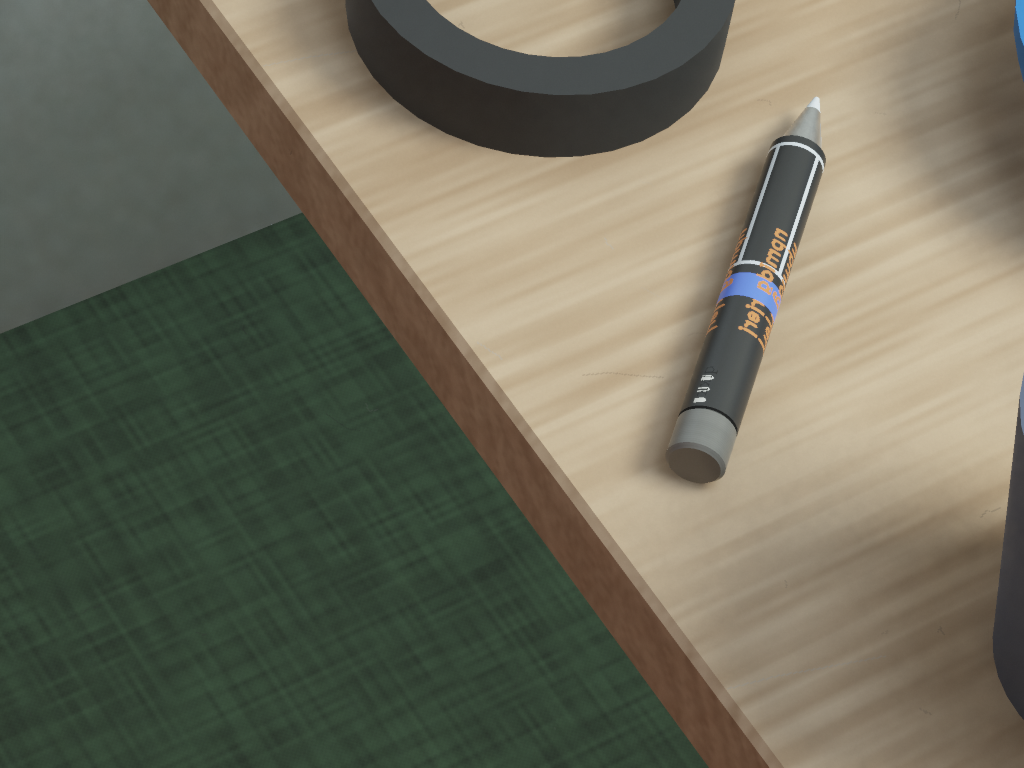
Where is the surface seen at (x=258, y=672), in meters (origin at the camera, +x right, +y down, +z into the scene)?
(-0.109, 0.124, 1.536)

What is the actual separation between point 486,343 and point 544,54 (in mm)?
99

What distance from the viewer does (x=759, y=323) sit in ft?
2.873

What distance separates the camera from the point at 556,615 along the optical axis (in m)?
1.571

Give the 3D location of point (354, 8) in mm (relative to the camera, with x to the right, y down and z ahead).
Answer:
(-41, -98, 929)

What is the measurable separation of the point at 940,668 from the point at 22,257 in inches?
32.89

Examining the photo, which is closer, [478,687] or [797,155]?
[797,155]

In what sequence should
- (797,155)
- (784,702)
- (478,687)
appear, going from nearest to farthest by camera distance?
(784,702) < (797,155) < (478,687)

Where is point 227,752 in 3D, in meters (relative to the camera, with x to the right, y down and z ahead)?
(-0.120, 0.156, 1.510)

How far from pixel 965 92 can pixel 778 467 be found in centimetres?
14.0

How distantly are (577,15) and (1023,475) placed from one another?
0.234 meters

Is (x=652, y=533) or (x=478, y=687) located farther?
(x=478, y=687)

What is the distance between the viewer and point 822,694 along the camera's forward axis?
828mm

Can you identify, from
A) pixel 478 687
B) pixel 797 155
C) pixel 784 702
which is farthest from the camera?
pixel 478 687

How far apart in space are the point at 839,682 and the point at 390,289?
16.0 centimetres

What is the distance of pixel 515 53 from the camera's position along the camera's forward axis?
2.977 feet

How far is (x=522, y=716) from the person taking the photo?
1.537 meters

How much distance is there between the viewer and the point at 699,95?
3.067ft

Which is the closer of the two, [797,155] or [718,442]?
[718,442]

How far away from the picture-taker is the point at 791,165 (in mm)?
907

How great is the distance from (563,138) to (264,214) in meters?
0.776

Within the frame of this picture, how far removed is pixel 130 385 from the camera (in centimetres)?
162.2

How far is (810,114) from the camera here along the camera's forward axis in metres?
0.924
